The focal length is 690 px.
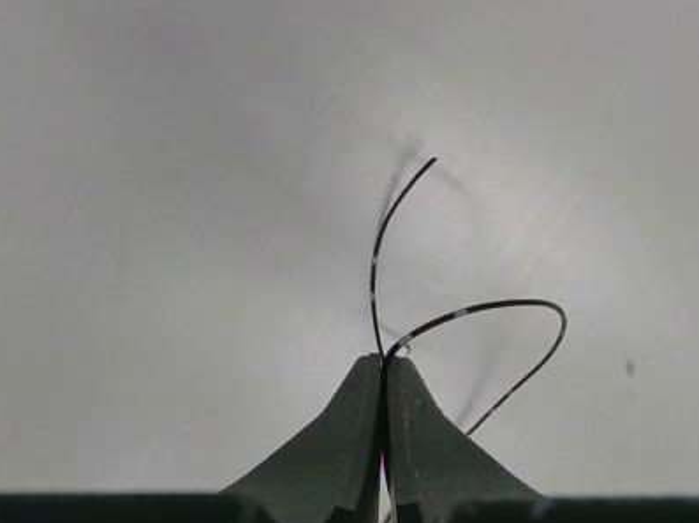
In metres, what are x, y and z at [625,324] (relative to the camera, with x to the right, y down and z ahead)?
(0.099, 0.023, 0.242)

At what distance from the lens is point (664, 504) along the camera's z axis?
0.032 meters

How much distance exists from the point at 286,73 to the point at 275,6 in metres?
0.019

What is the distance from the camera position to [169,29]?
0.668 ft

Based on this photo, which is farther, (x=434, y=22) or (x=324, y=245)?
(x=324, y=245)

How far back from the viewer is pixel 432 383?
0.246 metres

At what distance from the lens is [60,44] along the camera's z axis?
20.4 centimetres

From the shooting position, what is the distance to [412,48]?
207 mm

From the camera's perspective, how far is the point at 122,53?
205mm

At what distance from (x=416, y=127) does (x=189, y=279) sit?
8.8 centimetres

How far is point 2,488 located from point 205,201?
134mm

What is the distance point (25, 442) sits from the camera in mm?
248

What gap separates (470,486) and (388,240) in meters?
0.153

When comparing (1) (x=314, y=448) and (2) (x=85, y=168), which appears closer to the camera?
(1) (x=314, y=448)

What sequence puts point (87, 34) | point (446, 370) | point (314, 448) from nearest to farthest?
point (314, 448) → point (87, 34) → point (446, 370)

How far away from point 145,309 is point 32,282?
0.118 feet

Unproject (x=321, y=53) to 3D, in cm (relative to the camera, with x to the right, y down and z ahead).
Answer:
(-0.8, -6.1, 20.7)

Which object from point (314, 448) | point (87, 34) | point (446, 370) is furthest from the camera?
point (446, 370)

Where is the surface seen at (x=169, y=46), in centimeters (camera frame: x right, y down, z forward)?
(-5.2, -6.2, 20.5)

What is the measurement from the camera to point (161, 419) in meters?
0.247

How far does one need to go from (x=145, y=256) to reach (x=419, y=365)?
0.100 m

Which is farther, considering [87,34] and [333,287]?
[333,287]

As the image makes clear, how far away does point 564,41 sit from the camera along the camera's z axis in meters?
0.208
